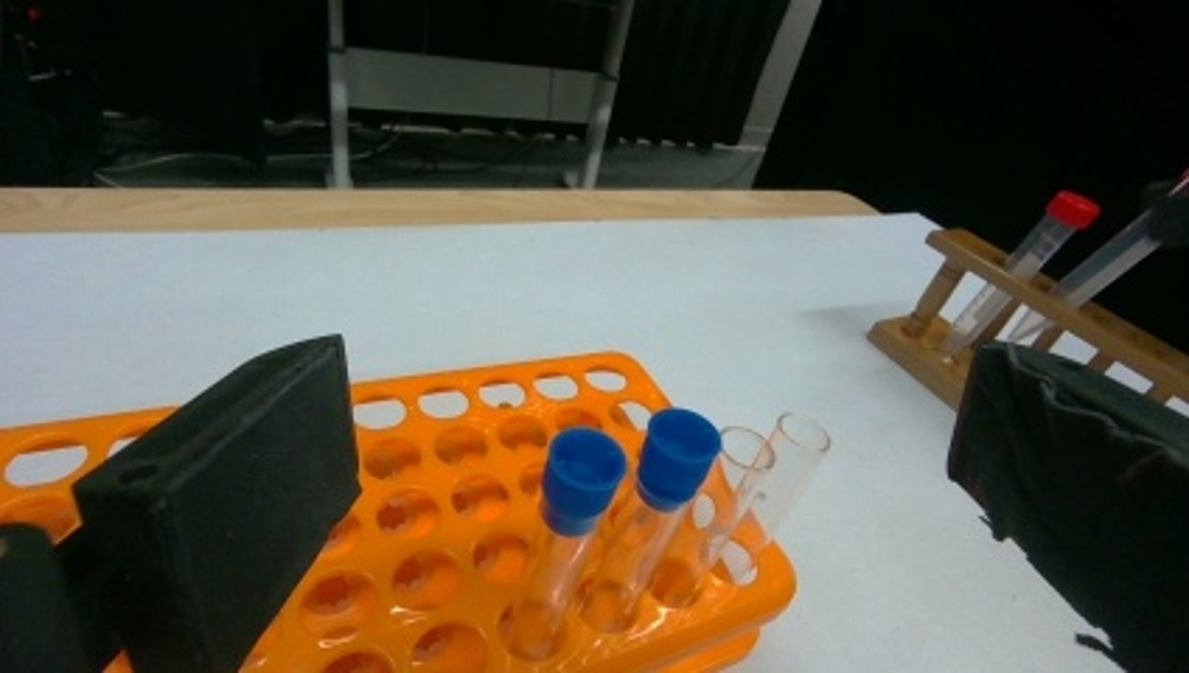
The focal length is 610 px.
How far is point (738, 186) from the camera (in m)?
2.429
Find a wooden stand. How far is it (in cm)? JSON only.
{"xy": [909, 335], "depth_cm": 40.6}
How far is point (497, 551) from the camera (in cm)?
18.6
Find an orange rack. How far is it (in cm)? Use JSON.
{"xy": [402, 595], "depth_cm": 16.7}
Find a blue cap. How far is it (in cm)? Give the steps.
Location: (587, 464)
Edges: (569, 533), (594, 433)
Apparent span = sqrt((594 - 569)^2 + (533 - 433)^2) = 103 px
Actual span: about 2.2 cm
Distance from the camera = focal length * actual span / apparent span = 610 * 2.2 / 103 = 13.0 cm
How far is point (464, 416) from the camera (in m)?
0.221
